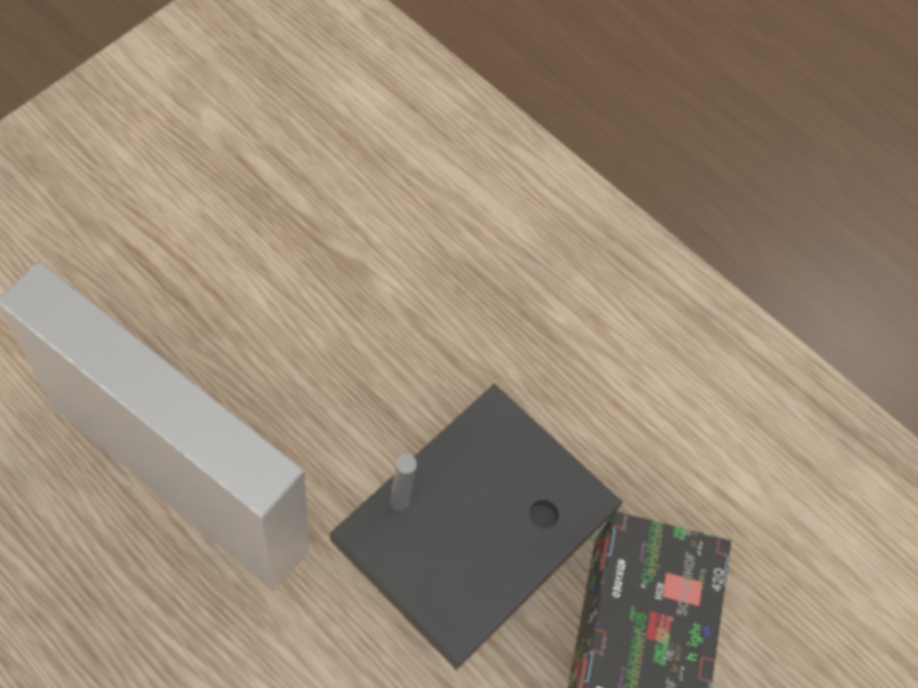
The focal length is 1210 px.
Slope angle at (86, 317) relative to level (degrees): 0 degrees
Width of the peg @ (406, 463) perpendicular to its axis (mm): 9 mm
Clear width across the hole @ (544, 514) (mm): 15 mm
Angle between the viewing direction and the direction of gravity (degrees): 26 degrees
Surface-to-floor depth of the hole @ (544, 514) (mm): 8 mm
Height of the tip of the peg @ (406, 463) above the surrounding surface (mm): 54 mm
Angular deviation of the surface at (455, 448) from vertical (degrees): 90 degrees
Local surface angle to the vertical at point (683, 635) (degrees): 90 degrees
